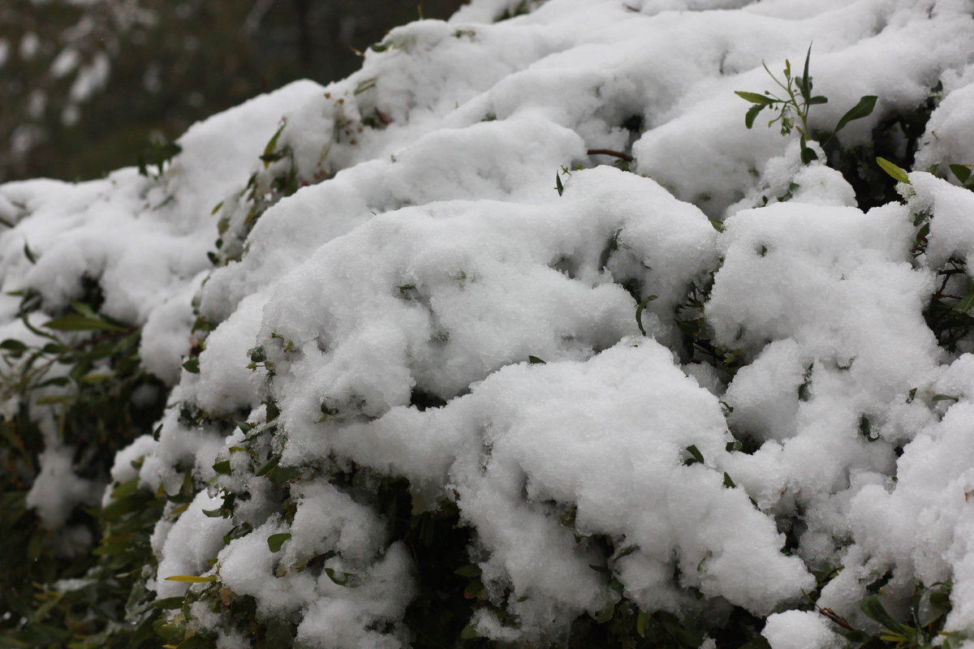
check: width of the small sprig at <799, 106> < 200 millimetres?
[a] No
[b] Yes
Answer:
[b]
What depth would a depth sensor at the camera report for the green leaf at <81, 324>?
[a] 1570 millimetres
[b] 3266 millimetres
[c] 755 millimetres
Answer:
[c]
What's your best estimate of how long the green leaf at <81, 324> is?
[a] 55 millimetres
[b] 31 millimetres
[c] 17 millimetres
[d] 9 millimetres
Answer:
[a]
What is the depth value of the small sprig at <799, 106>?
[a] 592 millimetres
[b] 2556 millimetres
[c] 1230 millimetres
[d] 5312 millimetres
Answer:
[a]
